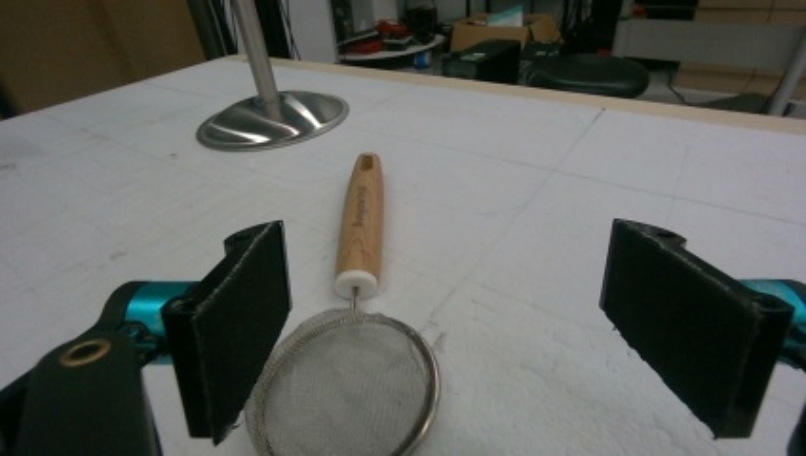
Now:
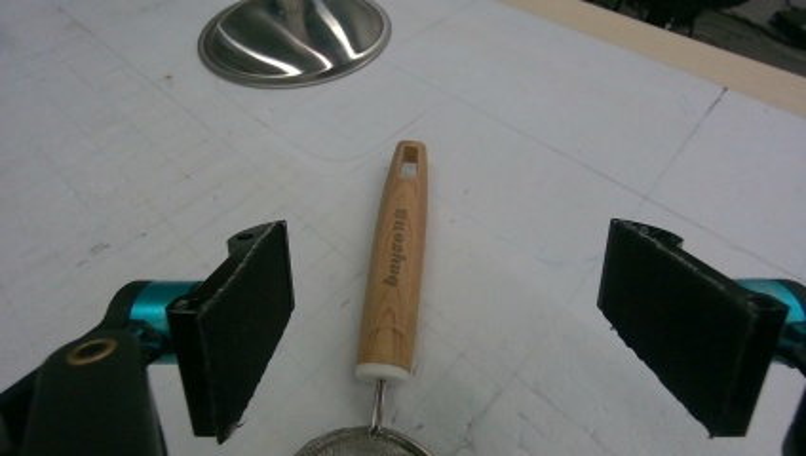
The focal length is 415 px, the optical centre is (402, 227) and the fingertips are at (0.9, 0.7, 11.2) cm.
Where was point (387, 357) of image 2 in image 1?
[357, 265]
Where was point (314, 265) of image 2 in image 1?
[298, 240]
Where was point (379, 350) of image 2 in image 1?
[351, 262]
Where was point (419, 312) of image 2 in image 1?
[383, 253]
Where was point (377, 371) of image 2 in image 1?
[351, 275]
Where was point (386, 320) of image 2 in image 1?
[356, 245]
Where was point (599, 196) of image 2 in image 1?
[519, 174]
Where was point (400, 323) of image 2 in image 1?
[366, 246]
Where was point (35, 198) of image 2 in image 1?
[62, 234]
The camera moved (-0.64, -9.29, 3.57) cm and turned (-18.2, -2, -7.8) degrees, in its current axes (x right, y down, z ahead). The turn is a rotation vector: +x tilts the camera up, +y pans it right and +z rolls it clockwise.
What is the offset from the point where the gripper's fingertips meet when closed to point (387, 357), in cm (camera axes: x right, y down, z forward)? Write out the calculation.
Same point in image 1: (357, 265)
Lens distortion: small
With the camera's turn undone = (357, 265) rotated by (18.2, 2, 7.8) degrees = (375, 126)
Shift in y = 126 - 357 = -231 px
Pixels from centre = 126 - 227 = -101 px
Depth = (focal length * move down - pixels from centre * move ahead) / shift = (415 * (-9.29) - (-101) * 3.57) / (-231) = (-3855.35 - (-360.57)) / (-231) = -3494.78 / (-231) = 15.1 cm
Right of the camera = (x - centre x) * depth / focal length = (387 - 402) * 15.1 / 415 = -0.5 cm
Down from the camera = (y - centre y) * depth / focal length = (357 - 227) * 15.1 / 415 = 4.7 cm
Offset = (right, down, depth) - fingertips = (-0.5, 4.7, 15.1) - (0.9, 0.7, 11.2) = (-1.4, 4.0, 3.9) cm
Between the fingers? no
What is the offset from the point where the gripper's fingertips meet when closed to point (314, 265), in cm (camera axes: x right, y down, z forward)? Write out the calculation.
Same point in image 1: (298, 240)
Lens distortion: small
With the camera's turn undone = (298, 240) rotated by (18.2, 2, 7.8) degrees = (317, 91)
Shift in y = 91 - 265 = -174 px
Pixels from centre = 91 - 227 = -136 px
Depth = (focal length * move down - pixels from centre * move ahead) / shift = (415 * (-9.29) - (-136) * 3.57) / (-174) = (-3855.35 - (-485.52)) / (-174) = -3369.83 / (-174) = 19.4 cm
Right of the camera = (x - centre x) * depth / focal length = (314 - 402) * 19.4 / 415 = -4.1 cm
Down from the camera = (y - centre y) * depth / focal length = (265 - 227) * 19.4 / 415 = 1.8 cm
Offset = (right, down, depth) - fingertips = (-4.1, 1.8, 19.4) - (0.9, 0.7, 11.2) = (-5.0, 1.1, 8.2) cm
Between the fingers? no
